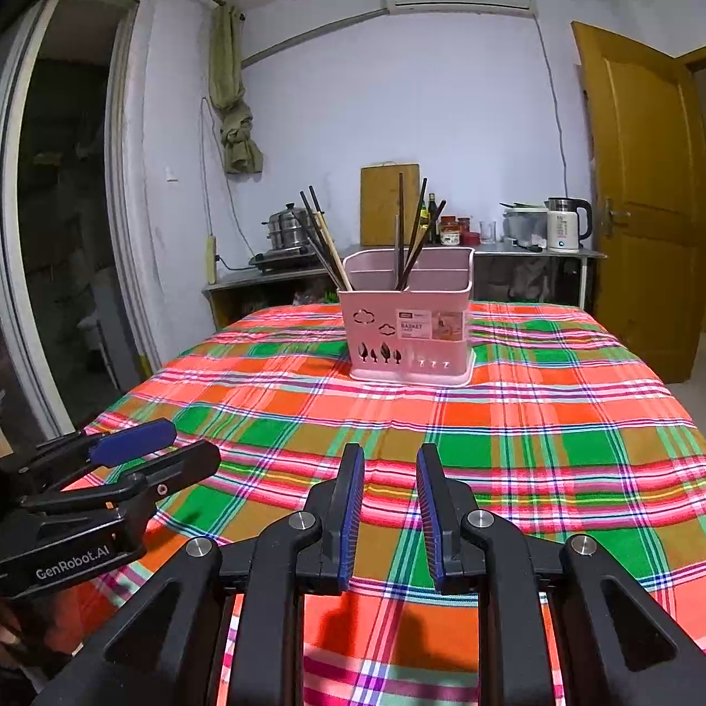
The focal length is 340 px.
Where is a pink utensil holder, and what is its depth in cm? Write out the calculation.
Pixel: (409, 336)
Endpoints: (343, 317), (469, 316)
Apparent span = sqrt((469 - 343)^2 + (317 - 316)^2) = 126 px
Actual span: about 14.0 cm
Distance from the camera = focal length * actual span / apparent span = 340 * 14.0 / 126 = 37.8 cm
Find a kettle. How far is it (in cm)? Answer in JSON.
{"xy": [562, 219], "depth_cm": 116.3}
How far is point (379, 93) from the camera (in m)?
1.368
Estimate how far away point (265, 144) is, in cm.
153.2
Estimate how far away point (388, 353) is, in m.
0.388
